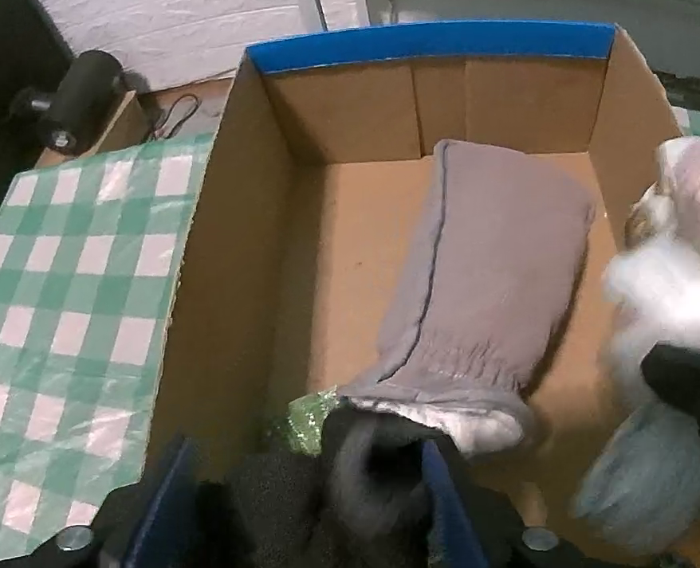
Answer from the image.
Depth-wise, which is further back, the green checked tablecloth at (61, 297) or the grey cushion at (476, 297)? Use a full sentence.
Ranking the green checked tablecloth at (61, 297) and the grey cushion at (476, 297) by depth, the farther comes out as the green checked tablecloth.
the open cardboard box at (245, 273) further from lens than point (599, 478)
Yes
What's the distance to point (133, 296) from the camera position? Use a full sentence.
In this image, the depth of point (133, 296) is roughly 33.9 centimeters.
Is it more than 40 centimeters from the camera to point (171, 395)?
No
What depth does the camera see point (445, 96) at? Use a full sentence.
Point (445, 96) lies at roughly 29.3 centimeters from the camera.
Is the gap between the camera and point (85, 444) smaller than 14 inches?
Yes
